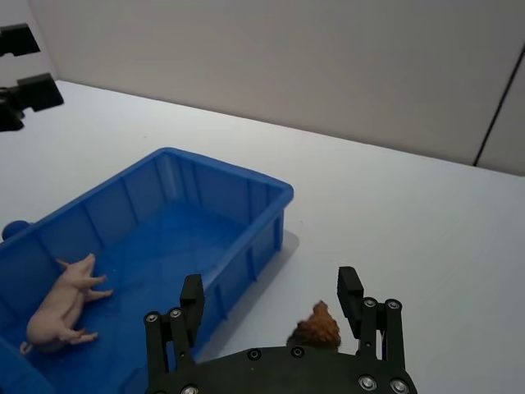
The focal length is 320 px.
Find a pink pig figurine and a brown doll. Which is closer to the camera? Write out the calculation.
Pink pig figurine: pixel (61, 299), depth: about 26.5 cm
Brown doll: pixel (317, 328), depth: about 20.0 cm
Depths: 20.0 < 26.5
Answer: brown doll
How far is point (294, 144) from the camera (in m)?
0.53
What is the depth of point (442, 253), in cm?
33.5
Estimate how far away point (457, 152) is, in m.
0.47
